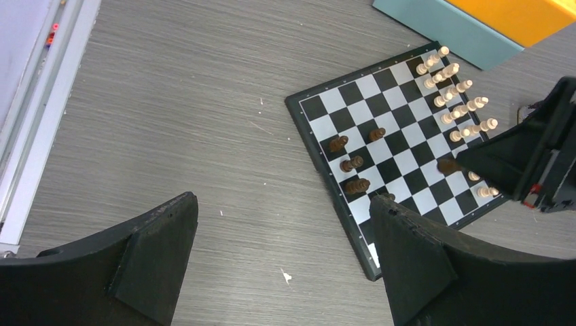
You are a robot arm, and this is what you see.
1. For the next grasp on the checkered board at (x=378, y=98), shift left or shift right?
Right.
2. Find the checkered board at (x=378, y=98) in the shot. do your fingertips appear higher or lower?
Lower.
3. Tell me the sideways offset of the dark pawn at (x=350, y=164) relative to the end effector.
8.4 centimetres right.
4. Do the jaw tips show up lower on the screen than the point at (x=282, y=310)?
No.
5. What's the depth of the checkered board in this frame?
44.1 centimetres.
